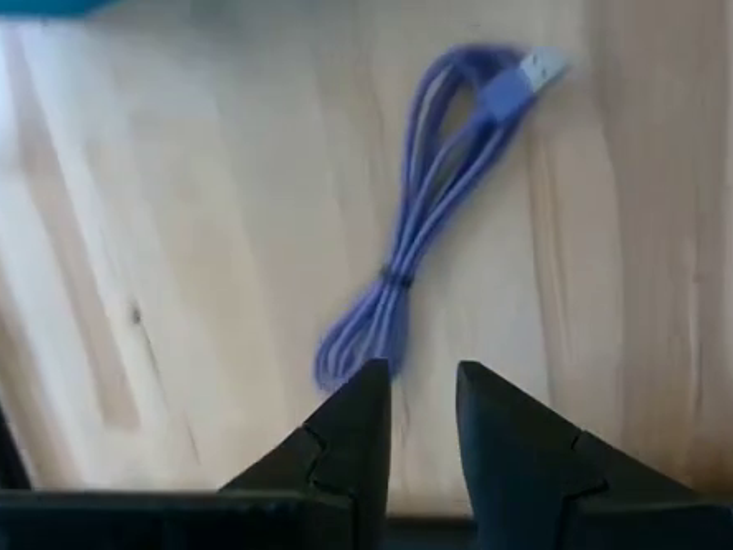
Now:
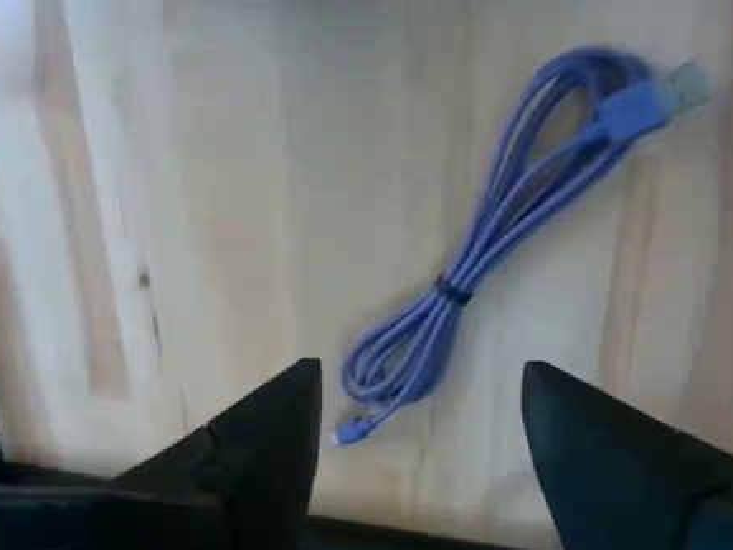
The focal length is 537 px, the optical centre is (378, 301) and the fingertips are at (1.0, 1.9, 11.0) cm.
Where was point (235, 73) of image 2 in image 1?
[182, 121]
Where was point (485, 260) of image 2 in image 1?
[416, 245]
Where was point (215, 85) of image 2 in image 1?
[168, 133]
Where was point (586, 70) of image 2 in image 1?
[467, 63]
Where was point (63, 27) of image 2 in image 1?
[38, 109]
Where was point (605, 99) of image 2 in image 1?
[485, 85]
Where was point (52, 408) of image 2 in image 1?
[73, 446]
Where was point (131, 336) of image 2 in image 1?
[132, 367]
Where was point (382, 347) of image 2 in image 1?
[346, 339]
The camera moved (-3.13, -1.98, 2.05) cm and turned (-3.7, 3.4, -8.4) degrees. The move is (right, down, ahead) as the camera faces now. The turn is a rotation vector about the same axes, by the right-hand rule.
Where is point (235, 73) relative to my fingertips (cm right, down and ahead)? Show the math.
Same point in image 1: (182, 121)
Lens distortion: small
Without the rotation = (182, 121) rotated by (3.7, -3.4, 8.4) degrees = (172, 46)
Shift in x = 172 − 235 = -63 px
Pixels from centre = 172 − 378 = -206 px
Depth = (focal length × move right − pixels from centre × move ahead) ÷ shift = (537 × (-3.13) − (-206) × 2.05) ÷ (-63) = (-1680.81 − (-422.3)) ÷ (-63) = -1258.51 ÷ (-63) = 20.0 cm
Right of the camera = (x − centre x) × depth ÷ focal length = (235 − 378) × 20.0 ÷ 537 = -5.3 cm
Down from the camera = (y − centre y) × depth ÷ focal length = (73 − 301) × 20.0 ÷ 537 = -8.5 cm
From the fingertips = (right, down, depth) − fingertips = (-5.3, -8.5, 20.0) − (1.0, 1.9, 11.0) = (-6.3, -10.4, 9.0) cm
Between the fingers? no
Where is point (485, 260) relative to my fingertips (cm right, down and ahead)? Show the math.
Same point in image 1: (416, 245)
Lens distortion: small
Without the rotation = (416, 245) rotated by (3.7, -3.4, 8.4) degrees = (395, 214)
Shift in x = 395 − 485 = -90 px
Pixels from centre = 395 − 378 = 17 px
Depth = (focal length × move right − pixels from centre × move ahead) ÷ shift = (537 × (-3.13) − 17 × 2.05) ÷ (-90) = (-1680.81 − 34.85) ÷ (-90) = -1715.66 ÷ (-90) = 19.1 cm
Right of the camera = (x − centre x) × depth ÷ focal length = (485 − 378) × 19.1 ÷ 537 = 3.8 cm
Down from the camera = (y − centre y) × depth ÷ focal length = (260 − 301) × 19.1 ÷ 537 = -1.5 cm
From the fingertips = (right, down, depth) − fingertips = (3.8, -1.5, 19.1) − (1.0, 1.9, 11.0) = (2.8, -3.4, 8.1) cm
Between the fingers? no
